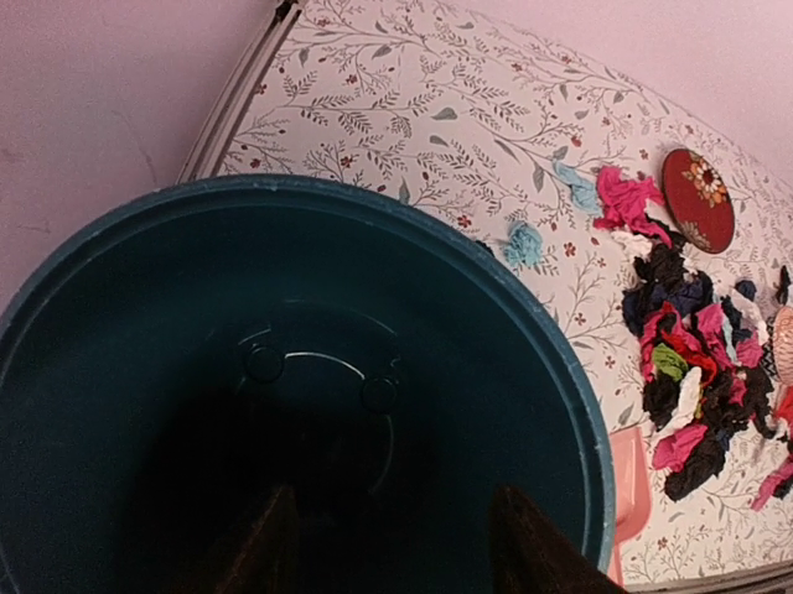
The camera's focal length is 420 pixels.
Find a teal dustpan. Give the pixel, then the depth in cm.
This photo doesn't show any teal dustpan.
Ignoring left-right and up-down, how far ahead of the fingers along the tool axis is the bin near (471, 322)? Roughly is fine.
It's 9 centimetres.
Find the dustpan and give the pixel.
(625, 489)
